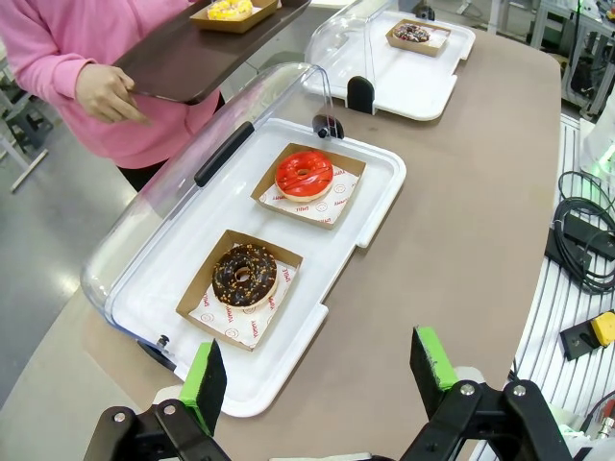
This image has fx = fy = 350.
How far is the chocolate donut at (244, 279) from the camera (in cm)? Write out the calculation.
Actual span ≈ 8.9 cm
Opposite edges: (212, 276), (276, 276)
Apparent span = 276 - 212 = 64 px
Distance = focal length · actual span / apparent span = 350 · 8.9 / 64 = 48.7 cm
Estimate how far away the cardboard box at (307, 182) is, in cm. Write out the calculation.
Actual span ≈ 14.3 cm
Opposite edges: (268, 169), (351, 197)
Apparent span = √((351 - 268)² + (197 - 169)²) = 88 px
Distance = focal length · actual span / apparent span = 350 · 14.3 / 88 = 56.9 cm
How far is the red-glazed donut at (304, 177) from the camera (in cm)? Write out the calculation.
Actual span ≈ 8.7 cm
Opposite edges: (276, 176), (332, 176)
Apparent span = 332 - 276 = 56 px
Distance = focal length · actual span / apparent span = 350 · 8.7 / 56 = 54.4 cm
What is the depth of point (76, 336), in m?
1.436
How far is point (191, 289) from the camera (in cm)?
46.4
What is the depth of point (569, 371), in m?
0.468
